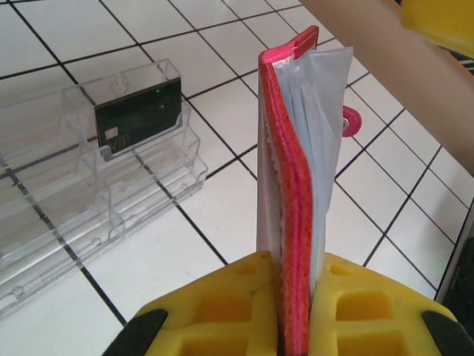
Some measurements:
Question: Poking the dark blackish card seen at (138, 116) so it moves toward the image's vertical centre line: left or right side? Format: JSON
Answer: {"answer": "left"}

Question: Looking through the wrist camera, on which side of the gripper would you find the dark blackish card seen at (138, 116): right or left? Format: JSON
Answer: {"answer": "left"}

